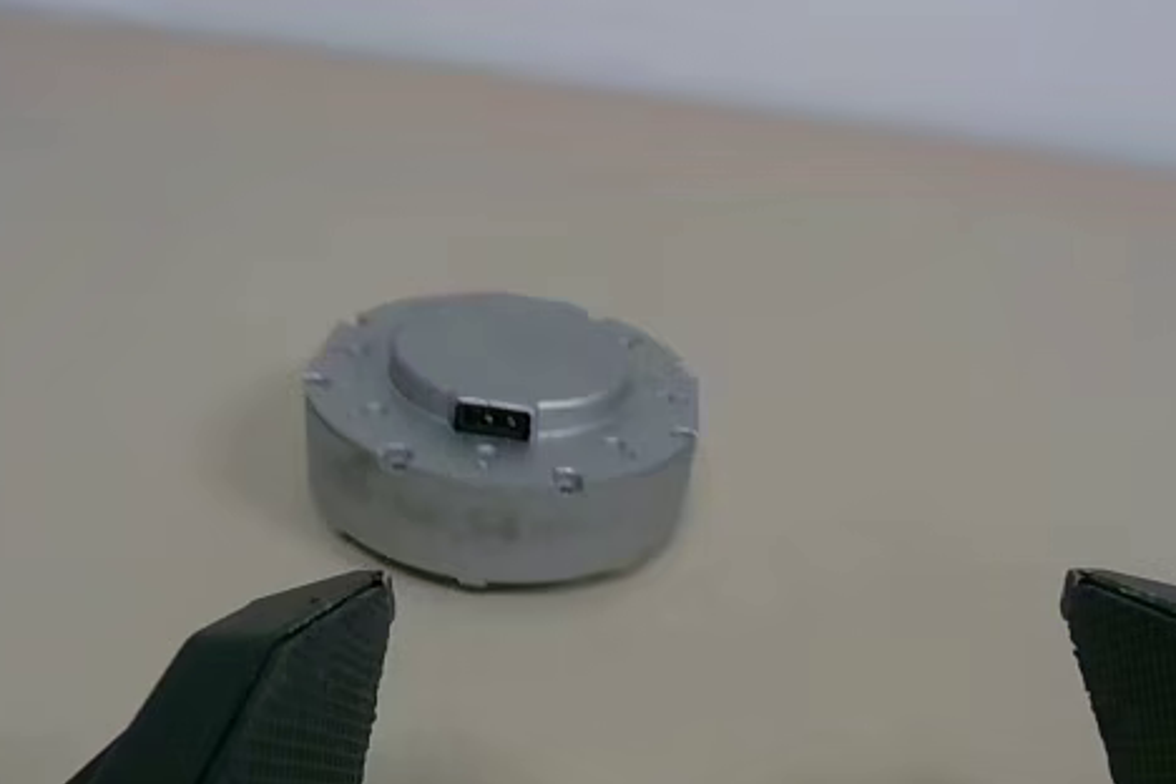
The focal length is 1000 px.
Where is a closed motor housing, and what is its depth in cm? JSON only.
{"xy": [501, 438], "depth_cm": 19.2}
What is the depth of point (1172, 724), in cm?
8.3
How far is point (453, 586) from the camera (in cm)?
19.9
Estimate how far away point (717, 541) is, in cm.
22.4
